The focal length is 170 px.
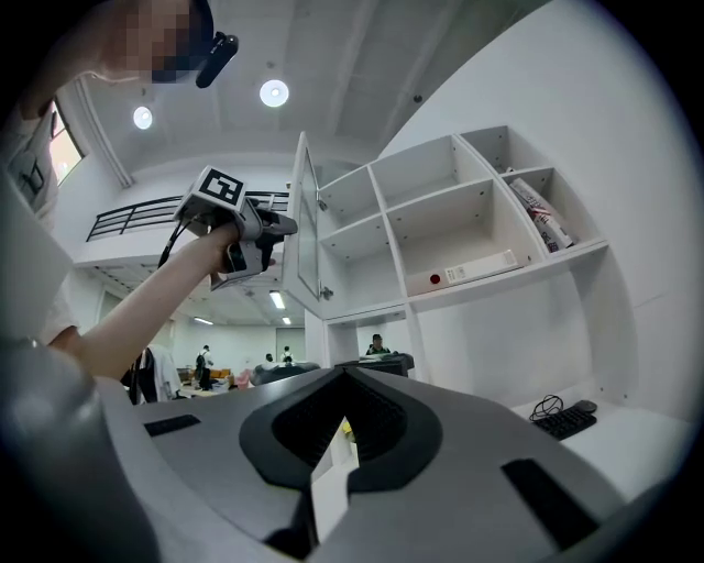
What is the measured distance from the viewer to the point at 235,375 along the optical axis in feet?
15.261

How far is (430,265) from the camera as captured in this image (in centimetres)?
65.0

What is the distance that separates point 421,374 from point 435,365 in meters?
0.868

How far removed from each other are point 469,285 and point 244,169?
13.227ft

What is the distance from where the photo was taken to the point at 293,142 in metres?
2.903

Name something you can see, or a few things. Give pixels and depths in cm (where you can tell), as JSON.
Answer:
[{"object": "cabinet door", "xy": [305, 177]}, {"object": "white shelves", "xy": [440, 236], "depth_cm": 65.4}]

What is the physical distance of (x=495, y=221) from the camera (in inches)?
18.57

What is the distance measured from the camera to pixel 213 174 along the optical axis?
159mm

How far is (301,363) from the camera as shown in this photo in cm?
100.0

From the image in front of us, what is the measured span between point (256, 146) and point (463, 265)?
421.0cm

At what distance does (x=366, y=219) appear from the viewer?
1.884 ft

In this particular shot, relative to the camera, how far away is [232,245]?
0.196 metres

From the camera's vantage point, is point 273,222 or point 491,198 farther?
point 491,198

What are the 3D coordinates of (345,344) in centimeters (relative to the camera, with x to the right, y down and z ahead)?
(-1.6, 22.0, 59.8)

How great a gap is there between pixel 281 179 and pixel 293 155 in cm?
63.6

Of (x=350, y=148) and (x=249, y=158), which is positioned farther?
(x=350, y=148)

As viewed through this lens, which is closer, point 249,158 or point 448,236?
point 448,236

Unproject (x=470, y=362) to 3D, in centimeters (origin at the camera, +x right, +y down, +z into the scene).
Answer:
(73.1, 46.7, 83.3)
